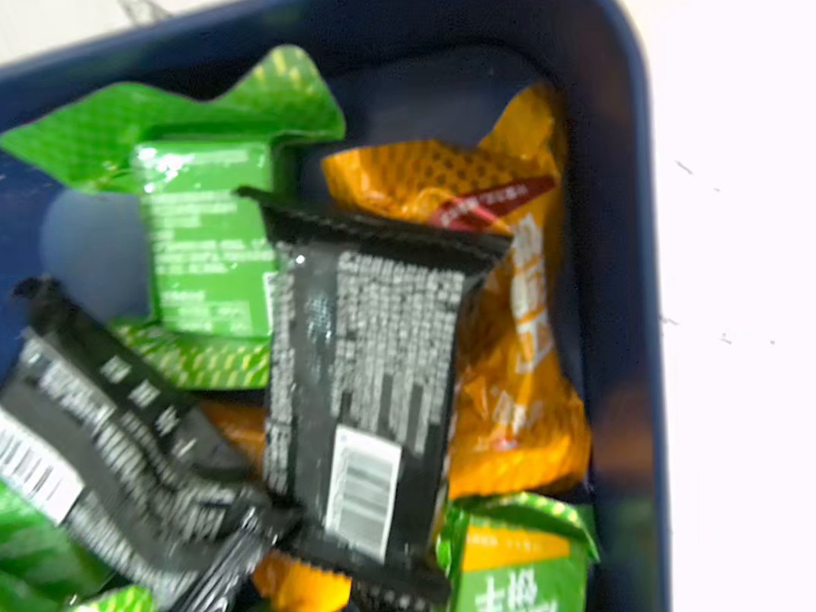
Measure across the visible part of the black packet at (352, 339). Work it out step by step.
Actual span ≈ 7.5 cm
Edge pixels: (313, 563), (374, 215)
Apparent span = √((374 − 313)² + (563 − 215)²) = 353 px
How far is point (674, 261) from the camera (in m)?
0.12
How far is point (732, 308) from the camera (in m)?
0.12
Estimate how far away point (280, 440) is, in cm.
11.5
